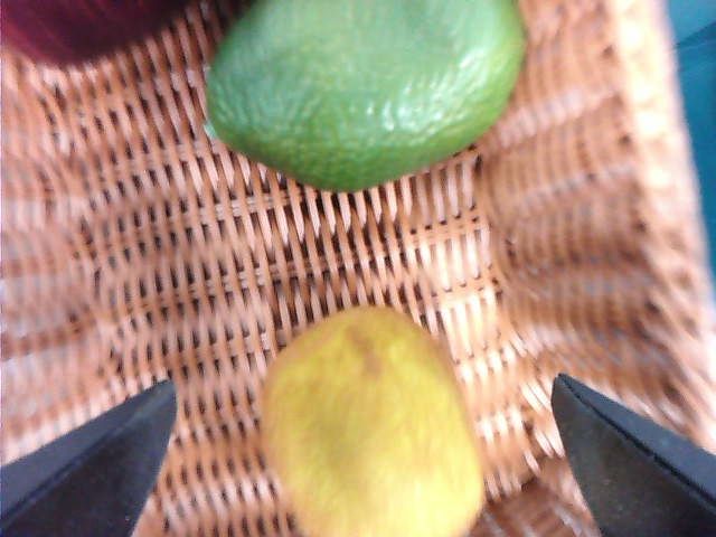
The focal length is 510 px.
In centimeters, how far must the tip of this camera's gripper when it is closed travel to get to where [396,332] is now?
1.9

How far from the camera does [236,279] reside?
17.1 centimetres

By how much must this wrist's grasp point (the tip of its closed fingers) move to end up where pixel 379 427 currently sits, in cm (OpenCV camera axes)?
(0.2, 1.0, 0.4)

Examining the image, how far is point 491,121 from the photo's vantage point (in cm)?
13.7

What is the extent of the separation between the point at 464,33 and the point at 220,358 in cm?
12.4

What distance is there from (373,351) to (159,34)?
0.125 metres

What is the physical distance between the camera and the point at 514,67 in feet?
0.431

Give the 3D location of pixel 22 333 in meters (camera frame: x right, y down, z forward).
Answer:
(-0.097, 0.018, 0.144)

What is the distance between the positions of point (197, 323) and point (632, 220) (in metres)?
0.134

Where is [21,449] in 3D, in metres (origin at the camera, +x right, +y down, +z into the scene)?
(-0.093, 0.049, 0.138)

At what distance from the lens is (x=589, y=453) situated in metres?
0.104

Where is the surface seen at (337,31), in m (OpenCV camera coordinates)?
(-0.007, -0.055, 0.118)

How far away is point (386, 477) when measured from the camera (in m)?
0.126

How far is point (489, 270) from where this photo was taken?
17.4 centimetres

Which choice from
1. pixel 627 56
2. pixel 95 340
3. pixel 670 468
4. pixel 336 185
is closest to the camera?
pixel 670 468

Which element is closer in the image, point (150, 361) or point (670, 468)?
point (670, 468)

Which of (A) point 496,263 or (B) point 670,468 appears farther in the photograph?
(A) point 496,263

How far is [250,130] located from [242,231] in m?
0.049

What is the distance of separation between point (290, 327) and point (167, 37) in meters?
0.104

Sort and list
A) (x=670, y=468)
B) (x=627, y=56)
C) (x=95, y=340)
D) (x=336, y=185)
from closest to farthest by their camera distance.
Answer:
(x=670, y=468)
(x=627, y=56)
(x=336, y=185)
(x=95, y=340)

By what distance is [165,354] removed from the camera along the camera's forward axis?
0.565ft

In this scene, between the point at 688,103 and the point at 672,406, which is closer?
the point at 672,406

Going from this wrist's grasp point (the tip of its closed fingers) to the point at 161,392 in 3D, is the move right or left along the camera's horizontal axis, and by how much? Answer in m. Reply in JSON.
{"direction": "left", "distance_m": 0.047}

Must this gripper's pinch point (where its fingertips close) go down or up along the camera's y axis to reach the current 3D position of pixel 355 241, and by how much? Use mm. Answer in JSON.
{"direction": "up", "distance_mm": 39}

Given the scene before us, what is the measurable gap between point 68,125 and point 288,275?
0.281 feet

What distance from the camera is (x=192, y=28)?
6.60 inches

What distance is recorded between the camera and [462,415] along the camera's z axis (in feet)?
0.460
